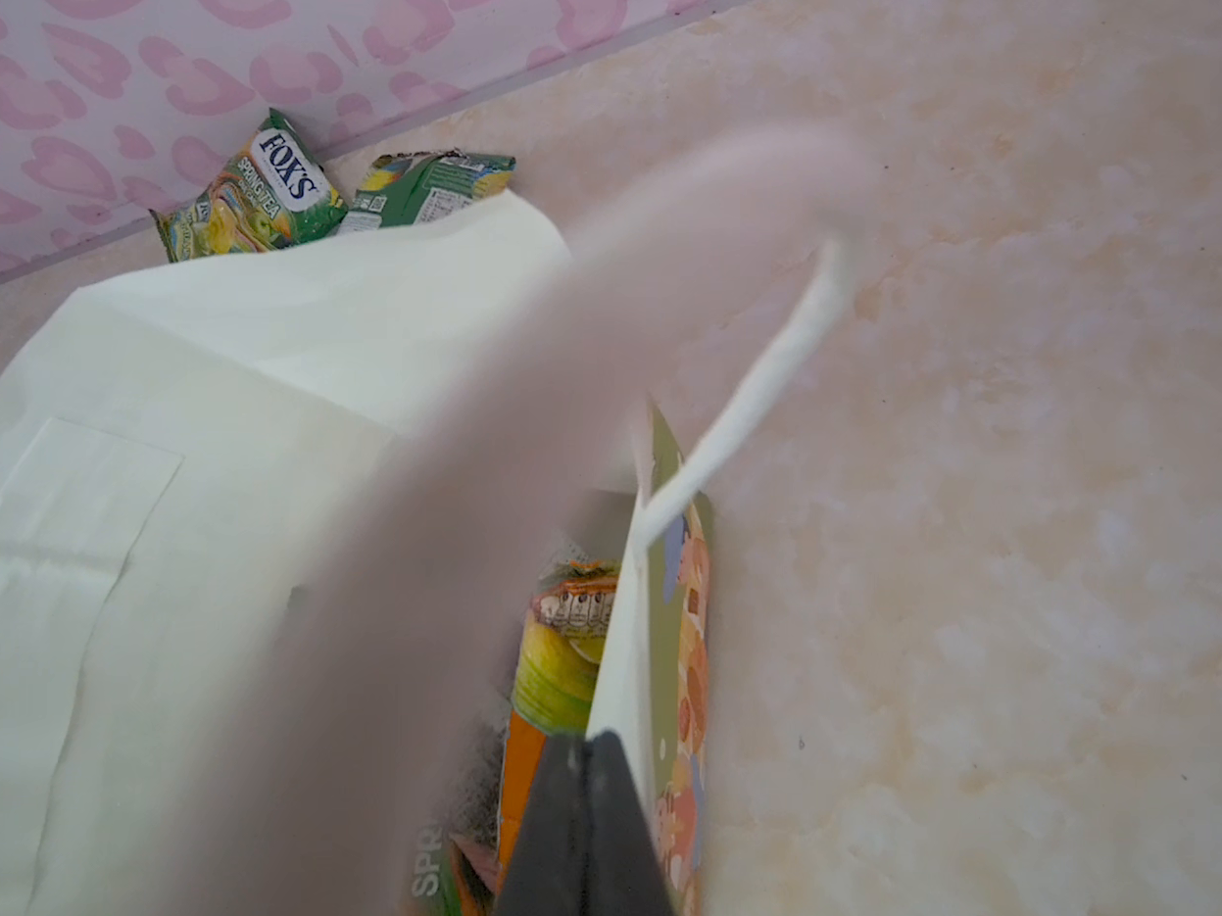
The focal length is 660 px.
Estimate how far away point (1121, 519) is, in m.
0.292
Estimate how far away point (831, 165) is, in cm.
39.2
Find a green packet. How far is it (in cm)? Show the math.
Position in the image: (416, 187)
Endpoints: (354, 196), (512, 173)
Apparent span = √((512 - 354)² + (196 - 173)²) = 160 px
Actual span ≈ 12.0 cm
Distance from the camera = focal length × actual span / apparent span = 660 × 12.0 / 160 = 49.5 cm
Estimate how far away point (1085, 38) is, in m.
0.375
